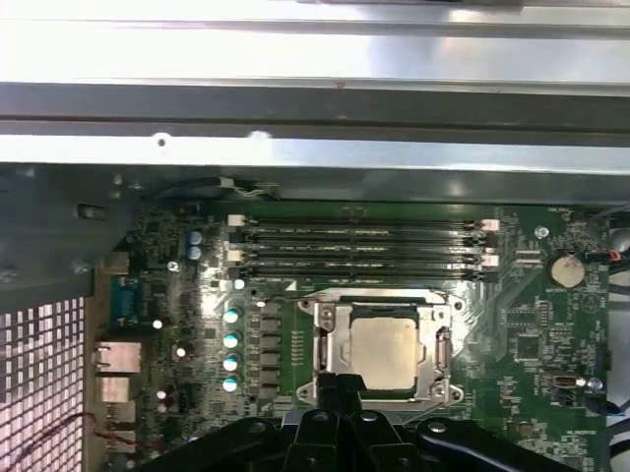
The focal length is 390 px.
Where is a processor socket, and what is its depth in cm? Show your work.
Location: (384, 334)
Endpoints: (314, 349), (452, 350)
Apparent size = √((452 - 314)² + (350 - 349)²) = 138 px
Physical size ≈ 8.4 cm
Depth = focal length × physical size / apparent size = 390 × 8.4 / 138 = 23.7 cm
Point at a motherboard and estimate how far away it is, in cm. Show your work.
Location: (467, 312)
Endpoints: (108, 330), (605, 339)
Apparent size = √((605 - 108)² + (339 - 330)²) = 497 px
Physical size ≈ 30.6 cm
Depth = focal length × physical size / apparent size = 390 × 30.6 / 497 = 24.0 cm
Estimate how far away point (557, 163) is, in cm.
9.4
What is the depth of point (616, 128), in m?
0.093
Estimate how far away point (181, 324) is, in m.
0.243
